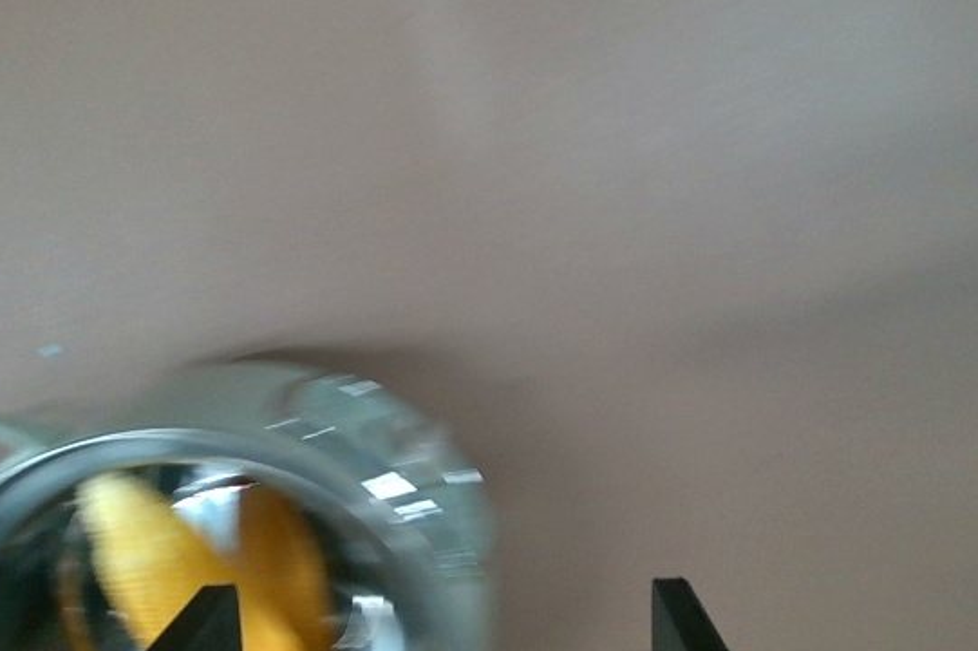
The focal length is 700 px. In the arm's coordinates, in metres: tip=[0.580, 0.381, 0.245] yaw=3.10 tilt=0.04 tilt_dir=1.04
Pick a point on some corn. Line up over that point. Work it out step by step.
Corn: pixel (152, 559)
Spot straight below the gripper: (481, 375)
Gap right in the image: about -0.131 m
Gap up in the image: about -0.048 m
Image right, in the arm's axes = (cos(yaw), sin(yaw)) = (cos(3.10), sin(3.10)) = (-0.999, 0.042)
Image up, in the arm's axes = (-sin(yaw), cos(yaw)) = (-0.042, -0.999)
Move = gap right * image right + gap up * image up = -0.131 * (-0.999, 0.042) + (-0.048) * (-0.042, -0.999) = (0.133, 0.042) m
New position = tip + move = (0.580, 0.381) + (0.133, 0.042) = (0.713, 0.423) m
Length of the move = sqrt(0.133^2 + 0.042^2) = 0.139 m
Lined up already (within 0.02 m)? 0.139 >= 0.02, so no
